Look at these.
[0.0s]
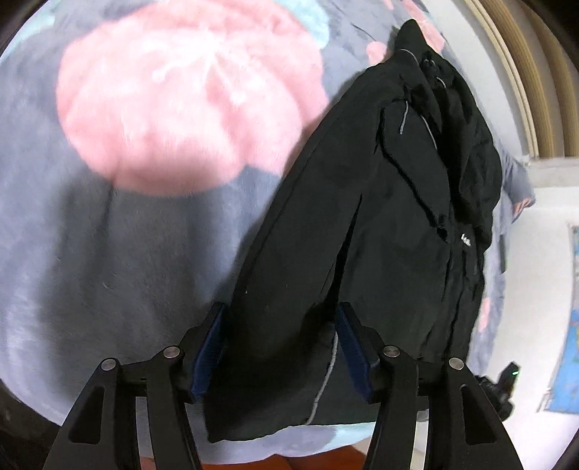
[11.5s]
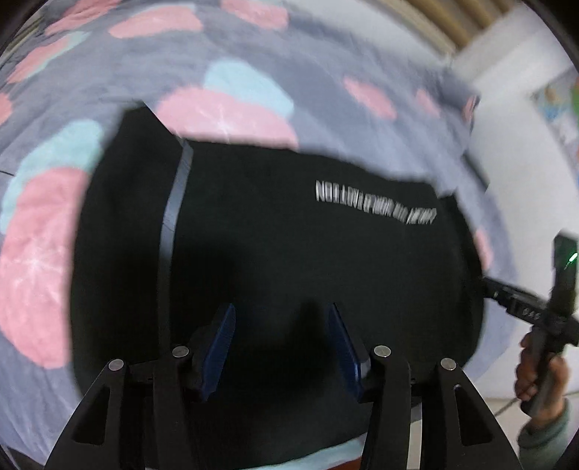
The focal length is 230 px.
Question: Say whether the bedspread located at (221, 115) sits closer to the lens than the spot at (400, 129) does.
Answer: yep

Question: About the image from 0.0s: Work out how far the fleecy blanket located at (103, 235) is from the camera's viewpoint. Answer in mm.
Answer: 82

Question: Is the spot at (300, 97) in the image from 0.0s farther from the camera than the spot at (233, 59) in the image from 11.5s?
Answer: nope

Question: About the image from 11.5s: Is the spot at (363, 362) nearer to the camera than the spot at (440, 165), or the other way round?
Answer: spot at (363, 362)

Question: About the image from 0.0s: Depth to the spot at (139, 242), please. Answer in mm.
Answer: 92

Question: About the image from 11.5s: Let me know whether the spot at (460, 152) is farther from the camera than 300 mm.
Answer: yep

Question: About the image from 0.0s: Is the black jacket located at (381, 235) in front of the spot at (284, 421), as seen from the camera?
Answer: nope

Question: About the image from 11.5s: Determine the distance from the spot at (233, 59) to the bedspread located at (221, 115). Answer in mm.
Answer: 153

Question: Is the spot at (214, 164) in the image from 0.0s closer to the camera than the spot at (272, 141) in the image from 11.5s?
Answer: yep

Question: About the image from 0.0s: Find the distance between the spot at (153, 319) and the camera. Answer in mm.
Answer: 93

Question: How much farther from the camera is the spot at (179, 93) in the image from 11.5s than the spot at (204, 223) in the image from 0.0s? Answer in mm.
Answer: 137

